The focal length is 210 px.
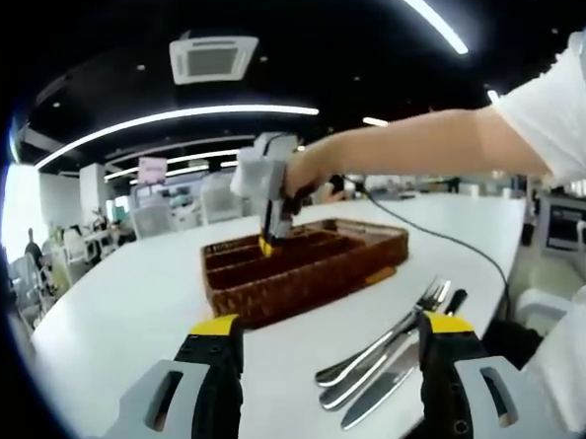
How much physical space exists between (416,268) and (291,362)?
0.251m

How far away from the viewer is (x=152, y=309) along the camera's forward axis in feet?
0.846

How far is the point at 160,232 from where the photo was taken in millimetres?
1756

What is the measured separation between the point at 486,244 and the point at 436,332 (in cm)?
43.1

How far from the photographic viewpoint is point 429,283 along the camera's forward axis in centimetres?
24.0

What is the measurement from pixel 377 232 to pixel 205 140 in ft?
14.678

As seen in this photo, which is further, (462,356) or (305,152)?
(305,152)

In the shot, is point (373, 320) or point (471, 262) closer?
point (373, 320)

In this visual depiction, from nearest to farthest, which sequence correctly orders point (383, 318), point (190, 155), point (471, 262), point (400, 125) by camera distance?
point (383, 318), point (400, 125), point (471, 262), point (190, 155)

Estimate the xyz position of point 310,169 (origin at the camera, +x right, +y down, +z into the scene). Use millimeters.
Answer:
(24, -74, 303)

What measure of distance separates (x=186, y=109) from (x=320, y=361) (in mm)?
3793

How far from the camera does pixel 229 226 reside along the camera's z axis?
946mm

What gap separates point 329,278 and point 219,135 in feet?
14.806

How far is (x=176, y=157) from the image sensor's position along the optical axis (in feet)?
13.615

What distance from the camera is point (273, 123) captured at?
13.655 ft

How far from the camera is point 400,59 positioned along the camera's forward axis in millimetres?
1945

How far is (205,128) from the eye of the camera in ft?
12.859

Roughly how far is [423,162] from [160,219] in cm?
212.2

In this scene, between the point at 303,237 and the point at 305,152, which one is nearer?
the point at 305,152

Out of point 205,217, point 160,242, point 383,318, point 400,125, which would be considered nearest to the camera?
point 383,318

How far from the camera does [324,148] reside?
0.292 m

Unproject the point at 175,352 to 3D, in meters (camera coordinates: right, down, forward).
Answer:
(-0.136, 0.140, 0.168)

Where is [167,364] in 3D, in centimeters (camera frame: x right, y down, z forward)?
(-5.5, 5.7, 5.9)
